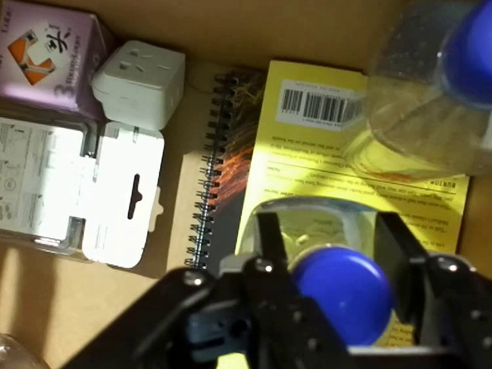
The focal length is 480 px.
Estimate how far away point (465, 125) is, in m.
0.165
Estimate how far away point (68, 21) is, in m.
0.301
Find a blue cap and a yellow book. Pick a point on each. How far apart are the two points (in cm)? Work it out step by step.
Blue cap: at (343, 295), depth ≈ 14.0 cm
Yellow book: at (300, 161), depth ≈ 31.1 cm
Offset across the image ≈ 5.4 cm
Depth offset = 31.1 - 14.0 = 17.1 cm
Distance = √(offset across the image² + depth offset²) = √(5.4² + 17.1²) = 17.9 cm
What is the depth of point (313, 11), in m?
0.238
